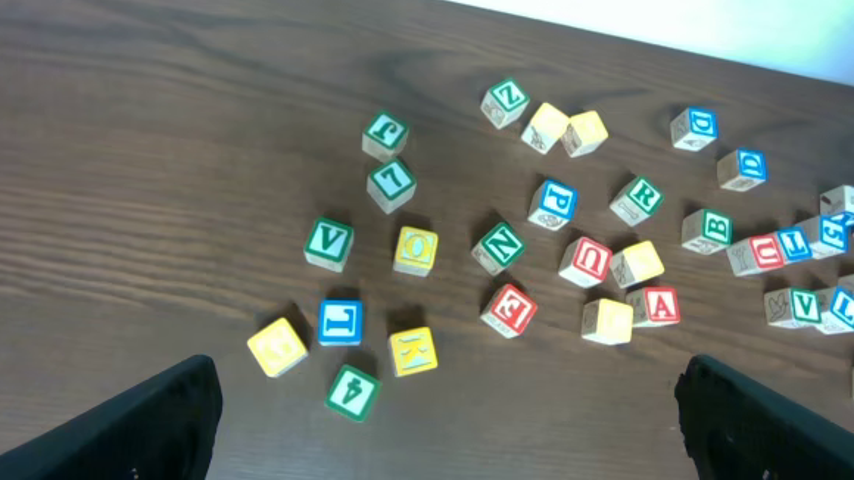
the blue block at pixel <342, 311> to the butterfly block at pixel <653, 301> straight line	25.4 cm
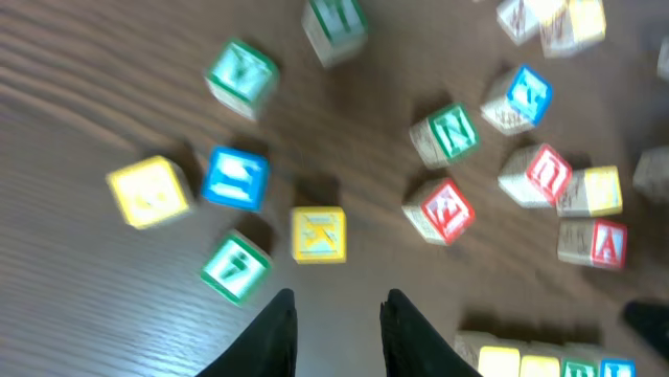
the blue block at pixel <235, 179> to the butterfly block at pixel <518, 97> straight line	19.8 cm
